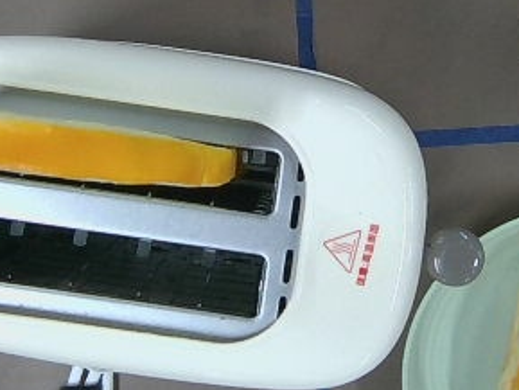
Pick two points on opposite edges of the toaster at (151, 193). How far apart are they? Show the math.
Real size: about 13.1 cm
Endpoints: (128, 373), (170, 48)
Size in pixels = sqrt((170 - 128)^2 + (373 - 48)^2) = 328 px
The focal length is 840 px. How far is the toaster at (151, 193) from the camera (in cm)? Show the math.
Distance from the camera = focal length * real size / size in pixels = 840 * 13.1 / 328 = 33.5 cm
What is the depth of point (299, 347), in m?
0.330
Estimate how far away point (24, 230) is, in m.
0.365
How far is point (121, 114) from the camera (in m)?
0.333
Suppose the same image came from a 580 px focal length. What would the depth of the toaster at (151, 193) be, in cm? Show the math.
Distance from the camera = focal length * real size / size in pixels = 580 * 13.1 / 328 = 23.2 cm
